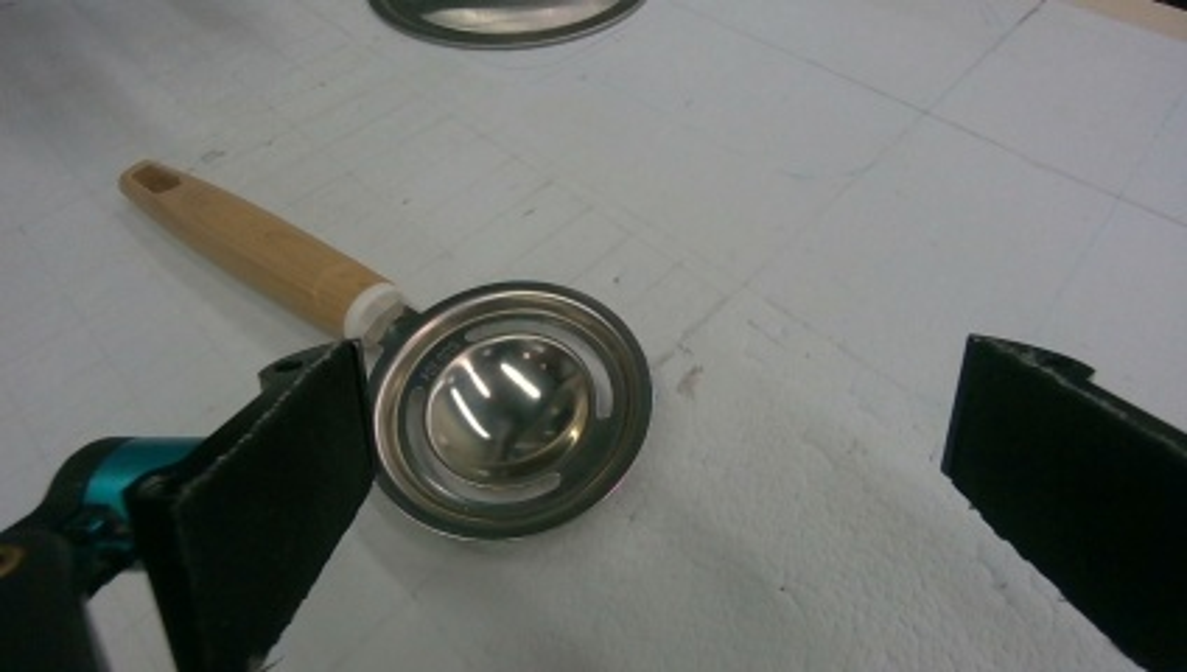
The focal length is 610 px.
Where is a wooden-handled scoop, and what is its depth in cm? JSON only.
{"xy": [331, 289], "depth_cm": 16.5}
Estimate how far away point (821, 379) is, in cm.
16.3
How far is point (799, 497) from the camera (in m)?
0.144
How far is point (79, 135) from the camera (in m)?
0.236
